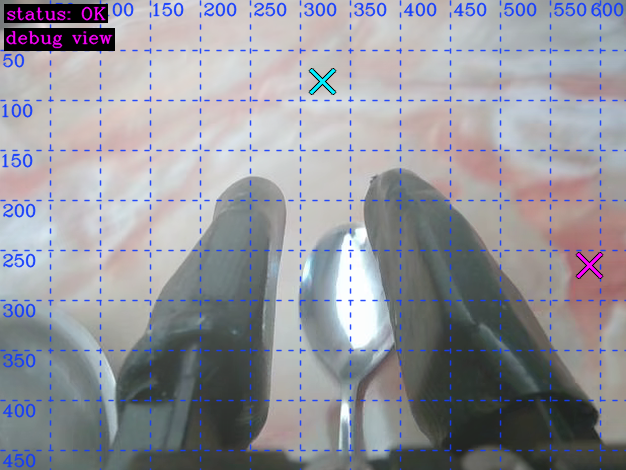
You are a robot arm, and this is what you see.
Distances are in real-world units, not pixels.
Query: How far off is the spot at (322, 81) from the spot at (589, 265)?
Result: Straight-line distance, the spot at (589, 265) to the spot at (322, 81): 0.236 m.
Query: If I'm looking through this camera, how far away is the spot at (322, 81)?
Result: The distance from the camera to the spot at (322, 81) is 0.324 m.
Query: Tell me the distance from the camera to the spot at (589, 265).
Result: The spot at (589, 265) lies at roughly 0.159 m from the camera.
